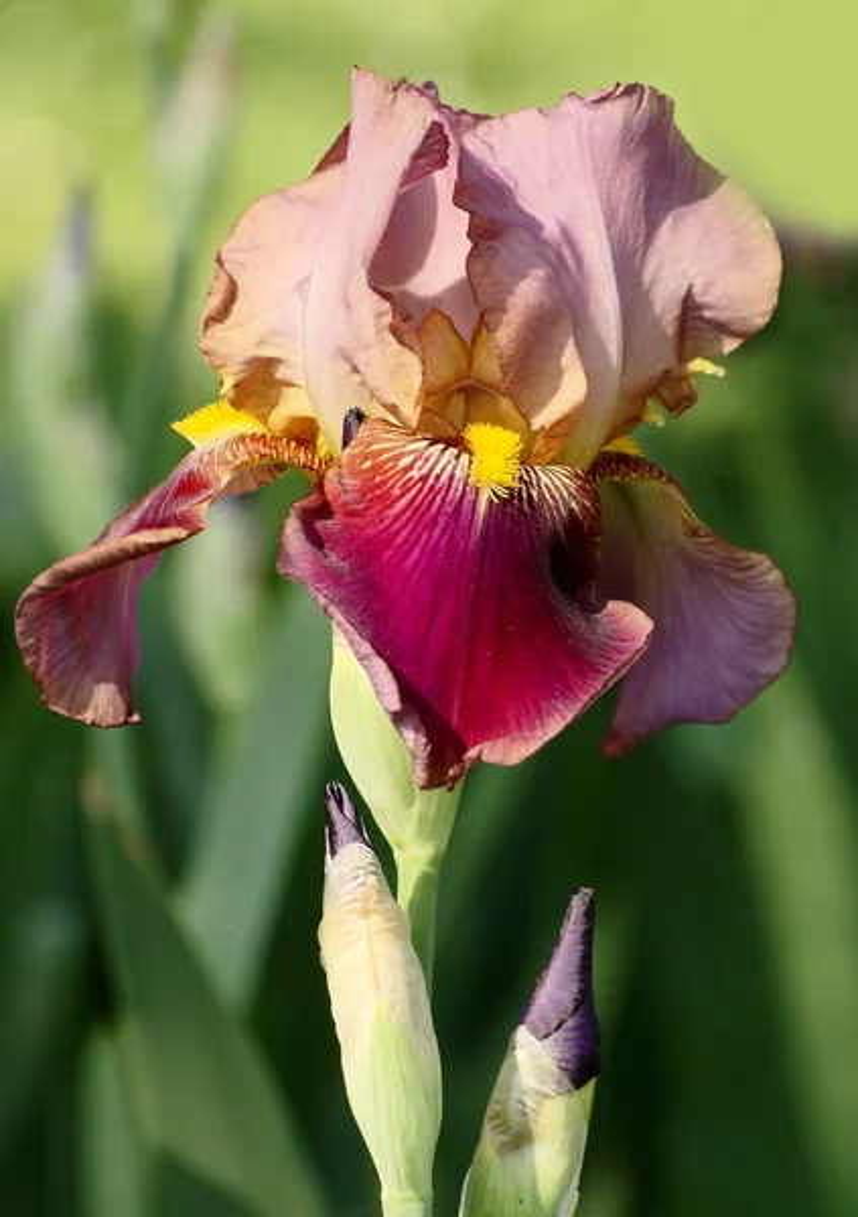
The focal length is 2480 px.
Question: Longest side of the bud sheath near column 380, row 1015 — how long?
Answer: 2.5 inches

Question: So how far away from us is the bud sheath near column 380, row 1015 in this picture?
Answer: 14.0 inches

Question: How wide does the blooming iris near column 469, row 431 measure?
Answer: 4.7 inches

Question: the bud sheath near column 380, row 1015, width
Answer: 0.5 inches

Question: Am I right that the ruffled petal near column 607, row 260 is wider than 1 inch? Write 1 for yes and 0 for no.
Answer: 1

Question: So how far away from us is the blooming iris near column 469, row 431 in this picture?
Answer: 14.2 inches

